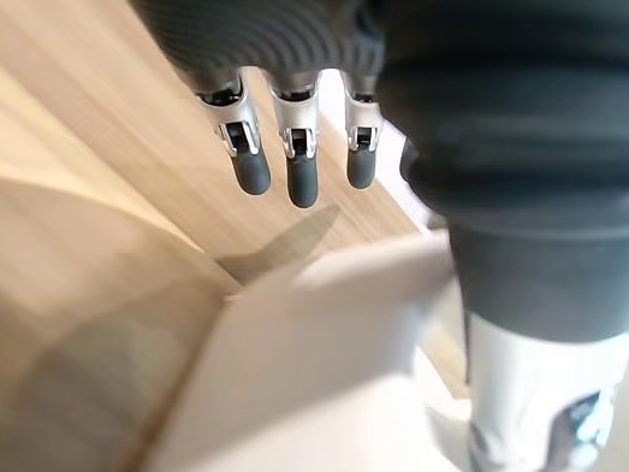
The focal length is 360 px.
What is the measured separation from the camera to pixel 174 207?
118 mm

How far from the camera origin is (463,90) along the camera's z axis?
0.126 feet

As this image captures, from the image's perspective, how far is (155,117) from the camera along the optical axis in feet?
0.379

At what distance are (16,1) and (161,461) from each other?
118mm

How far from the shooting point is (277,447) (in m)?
0.073

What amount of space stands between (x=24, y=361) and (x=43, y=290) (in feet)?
0.043

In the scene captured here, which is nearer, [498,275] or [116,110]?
[498,275]

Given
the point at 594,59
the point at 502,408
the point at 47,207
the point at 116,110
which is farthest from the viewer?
the point at 116,110

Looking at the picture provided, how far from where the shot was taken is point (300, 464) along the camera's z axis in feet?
0.232

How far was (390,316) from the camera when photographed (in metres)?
0.076

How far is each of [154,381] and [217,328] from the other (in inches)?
0.83

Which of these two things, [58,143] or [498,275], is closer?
[498,275]

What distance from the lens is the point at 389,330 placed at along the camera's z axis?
73mm

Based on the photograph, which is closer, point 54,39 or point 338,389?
point 338,389

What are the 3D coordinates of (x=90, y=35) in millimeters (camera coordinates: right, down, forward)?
(-62, -56, 107)

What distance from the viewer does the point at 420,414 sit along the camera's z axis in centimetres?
7.5

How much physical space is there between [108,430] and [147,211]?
6.2 centimetres

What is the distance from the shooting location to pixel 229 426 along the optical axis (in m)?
0.080

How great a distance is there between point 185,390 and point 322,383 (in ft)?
0.105

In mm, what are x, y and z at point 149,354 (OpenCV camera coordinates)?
(-35, 26, 80)

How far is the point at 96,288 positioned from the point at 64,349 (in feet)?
0.041

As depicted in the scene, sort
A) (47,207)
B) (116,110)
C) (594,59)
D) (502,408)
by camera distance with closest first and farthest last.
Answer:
1. (594,59)
2. (502,408)
3. (47,207)
4. (116,110)

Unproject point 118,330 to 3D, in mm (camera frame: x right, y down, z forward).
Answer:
(-40, 20, 77)
